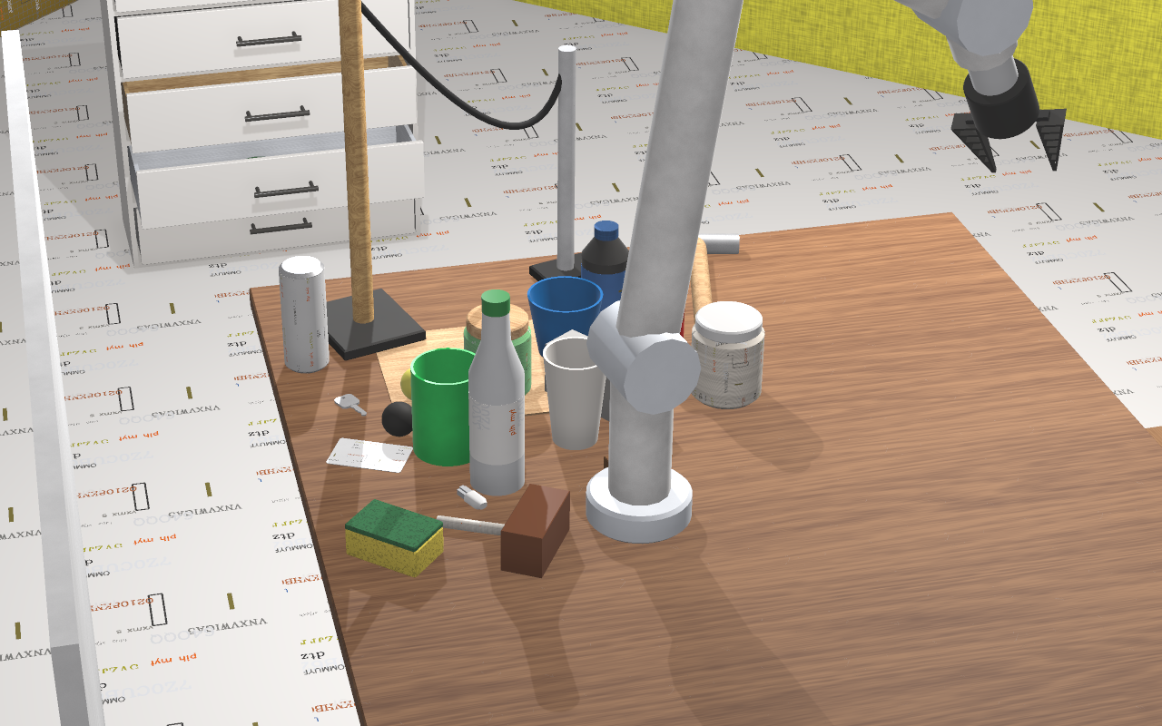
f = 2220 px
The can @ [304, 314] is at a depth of 2.59 metres.
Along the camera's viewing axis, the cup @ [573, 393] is 2.45 metres out.
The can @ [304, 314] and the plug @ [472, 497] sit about 0.35 metres from each other.
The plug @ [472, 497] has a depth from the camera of 2.39 metres.
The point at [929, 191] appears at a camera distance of 4.91 metres.
